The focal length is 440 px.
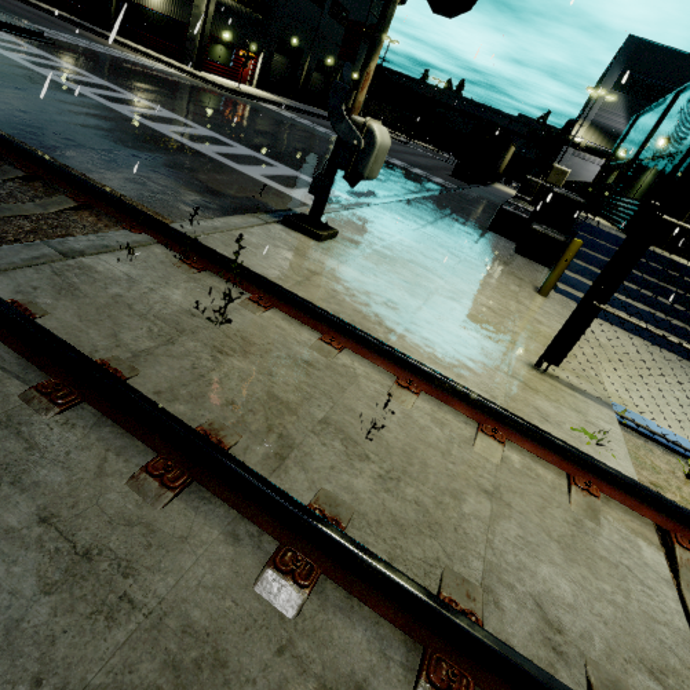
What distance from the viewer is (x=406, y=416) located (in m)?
3.52

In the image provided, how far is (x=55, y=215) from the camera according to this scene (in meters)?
4.24

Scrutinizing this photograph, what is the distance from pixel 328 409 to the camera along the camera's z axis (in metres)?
3.19

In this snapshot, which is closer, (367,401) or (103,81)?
(367,401)

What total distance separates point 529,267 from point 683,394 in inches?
192

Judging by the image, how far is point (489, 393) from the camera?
4437 mm

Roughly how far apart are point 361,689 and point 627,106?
53.2m

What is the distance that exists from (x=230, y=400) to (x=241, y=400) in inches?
3.0

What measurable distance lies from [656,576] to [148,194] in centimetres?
700

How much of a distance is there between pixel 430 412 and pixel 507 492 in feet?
2.69

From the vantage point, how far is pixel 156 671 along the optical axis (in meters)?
1.52

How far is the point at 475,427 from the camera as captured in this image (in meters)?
3.79

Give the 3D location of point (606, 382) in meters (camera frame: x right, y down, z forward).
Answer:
(3.58, 0.51, 6.38)

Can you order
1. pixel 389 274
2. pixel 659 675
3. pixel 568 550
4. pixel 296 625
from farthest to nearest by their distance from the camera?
pixel 389 274, pixel 568 550, pixel 659 675, pixel 296 625

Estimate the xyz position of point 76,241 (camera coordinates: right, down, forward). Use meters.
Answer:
(-2.41, -0.92, 3.76)

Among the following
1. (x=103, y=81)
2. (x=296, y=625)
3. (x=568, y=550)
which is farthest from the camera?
(x=103, y=81)

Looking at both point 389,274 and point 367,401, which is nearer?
point 367,401

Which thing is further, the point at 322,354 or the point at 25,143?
the point at 25,143

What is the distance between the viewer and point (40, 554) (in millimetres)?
1667

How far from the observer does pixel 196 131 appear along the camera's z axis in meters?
12.0

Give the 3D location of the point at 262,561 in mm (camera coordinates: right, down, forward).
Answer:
(-389, 999, 2027)

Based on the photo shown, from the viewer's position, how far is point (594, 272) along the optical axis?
407 inches

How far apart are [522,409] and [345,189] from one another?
393 inches
